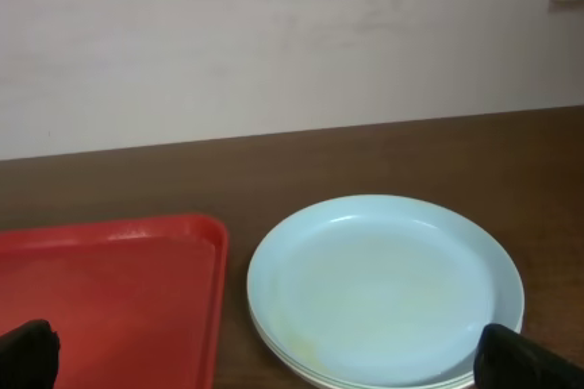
Is the red tray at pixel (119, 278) further left than the gripper is? Answer yes or no.
Answer:
yes
Please estimate how far the red tray lies ahead of the gripper tips along its pointing axis. [cm] Number only.
Answer:
23.9
